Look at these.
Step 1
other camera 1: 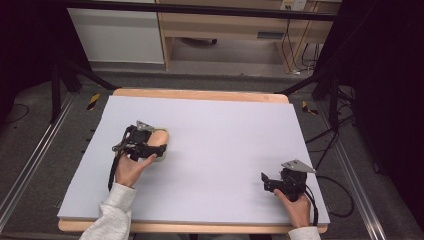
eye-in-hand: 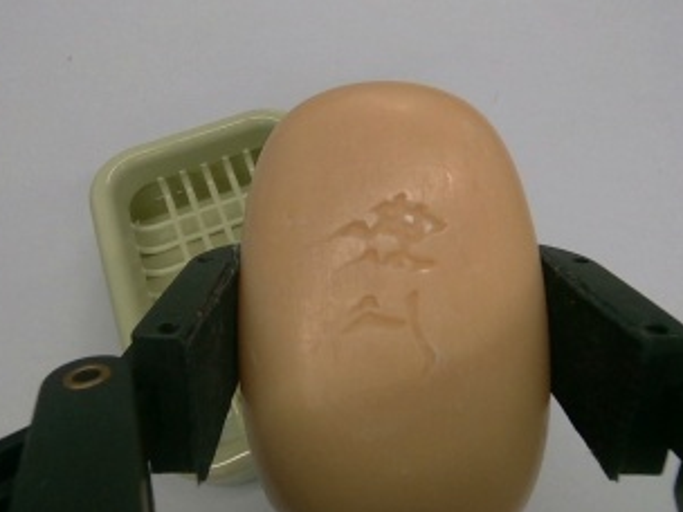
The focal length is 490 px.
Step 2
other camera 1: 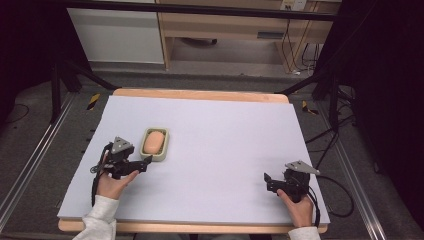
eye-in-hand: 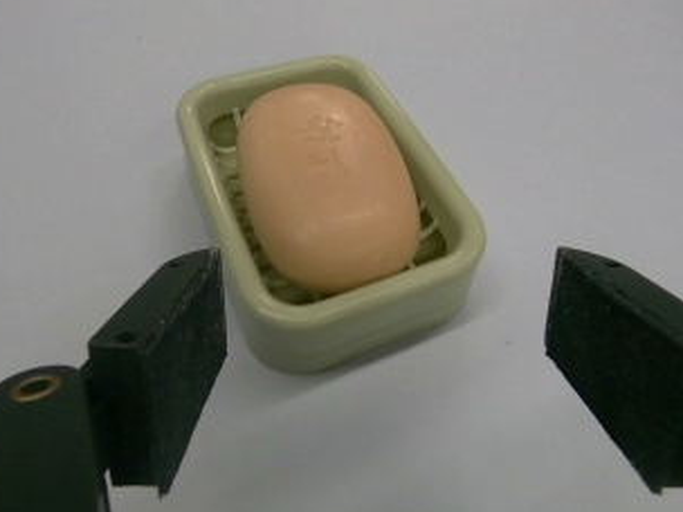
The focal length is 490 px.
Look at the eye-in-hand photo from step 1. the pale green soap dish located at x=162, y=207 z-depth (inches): 7.4
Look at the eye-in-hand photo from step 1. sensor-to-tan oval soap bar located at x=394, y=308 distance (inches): 2.9
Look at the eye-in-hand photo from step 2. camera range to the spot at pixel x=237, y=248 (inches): 6.1
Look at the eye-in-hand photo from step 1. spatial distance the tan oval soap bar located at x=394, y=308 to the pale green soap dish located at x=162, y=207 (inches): 5.6
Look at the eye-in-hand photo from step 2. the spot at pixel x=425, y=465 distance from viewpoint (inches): 5.9
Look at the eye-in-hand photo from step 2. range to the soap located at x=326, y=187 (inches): 6.1
